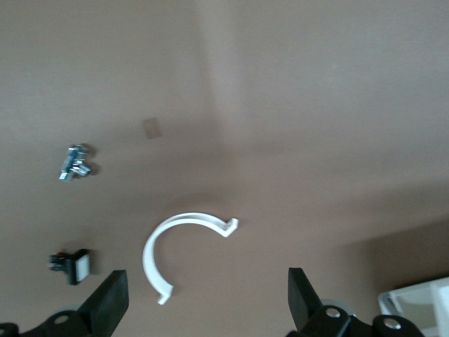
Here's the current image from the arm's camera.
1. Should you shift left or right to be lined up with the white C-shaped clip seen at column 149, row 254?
My answer: left.
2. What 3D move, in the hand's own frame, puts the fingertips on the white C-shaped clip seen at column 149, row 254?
Move 120mm to the left, 102mm down and 284mm forward.
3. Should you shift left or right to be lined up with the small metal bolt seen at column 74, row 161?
My answer: left.
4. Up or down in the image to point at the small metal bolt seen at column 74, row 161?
Up.
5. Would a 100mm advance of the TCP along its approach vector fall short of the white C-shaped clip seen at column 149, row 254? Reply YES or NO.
YES.
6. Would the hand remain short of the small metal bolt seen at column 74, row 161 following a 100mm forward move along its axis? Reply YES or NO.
YES.
